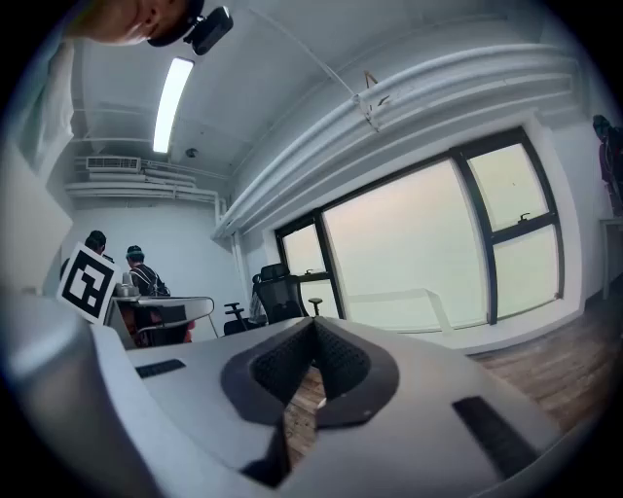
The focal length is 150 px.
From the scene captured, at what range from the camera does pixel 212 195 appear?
2.559 meters

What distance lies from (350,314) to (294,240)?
4.706 feet

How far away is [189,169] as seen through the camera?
83.73 inches

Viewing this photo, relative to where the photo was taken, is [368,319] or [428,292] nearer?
[428,292]

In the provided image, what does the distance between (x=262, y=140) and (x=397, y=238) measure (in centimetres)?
248.6

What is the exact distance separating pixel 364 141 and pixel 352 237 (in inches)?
42.50

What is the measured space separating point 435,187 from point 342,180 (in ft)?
3.181

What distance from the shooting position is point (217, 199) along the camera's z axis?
259.4cm

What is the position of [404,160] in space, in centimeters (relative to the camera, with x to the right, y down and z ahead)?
(86.7, -80.6, 114.9)

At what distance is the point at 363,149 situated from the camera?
1240 mm

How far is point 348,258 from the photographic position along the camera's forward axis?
6.063 ft

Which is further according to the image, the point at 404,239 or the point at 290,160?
the point at 404,239

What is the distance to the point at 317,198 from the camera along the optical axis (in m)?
1.677

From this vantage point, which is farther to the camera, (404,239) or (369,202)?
(369,202)

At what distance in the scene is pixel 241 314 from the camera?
96.86 inches

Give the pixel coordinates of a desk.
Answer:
[164,312]

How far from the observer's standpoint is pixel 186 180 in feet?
6.792

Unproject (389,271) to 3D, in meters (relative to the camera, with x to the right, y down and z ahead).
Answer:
(0.864, 0.295, 1.531)
